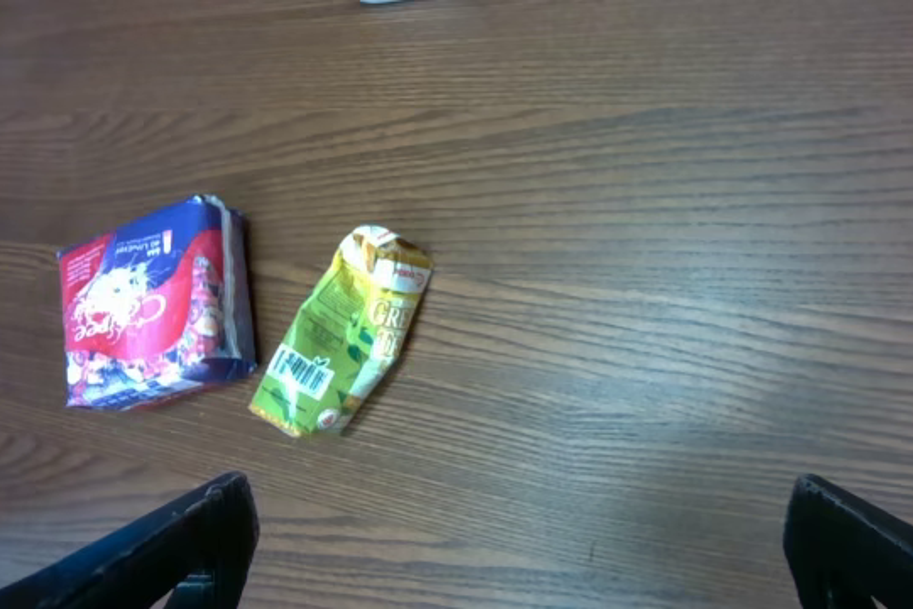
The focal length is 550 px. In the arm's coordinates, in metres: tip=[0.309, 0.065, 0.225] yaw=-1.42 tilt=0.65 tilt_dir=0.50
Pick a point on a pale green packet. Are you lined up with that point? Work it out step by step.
Pale green packet: pixel (340, 347)
Spot straight below the gripper: (619, 431)
Gap right in the image ~ -0.165 m
Gap up in the image ~ 0.048 m
Image right, in the arm's axes = (cos(yaw), sin(yaw)) = (cos(-1.42), sin(-1.42)) = (0.150, -0.989)
Image up, in the arm's axes = (-sin(yaw), cos(yaw)) = (0.989, 0.150)
Move = gap right * image right + gap up * image up = -0.165 * (0.150, -0.989) + 0.048 * (0.989, 0.150) = (0.023, 0.170) m
New position = tip + move = (0.309, 0.065) + (0.023, 0.170) = (0.332, 0.235) m
Distance to move = sqrt(0.023**2 + 0.170**2) = 0.172 m
Lined up (within 0.02 m)? 0.172 >= 0.02, so no
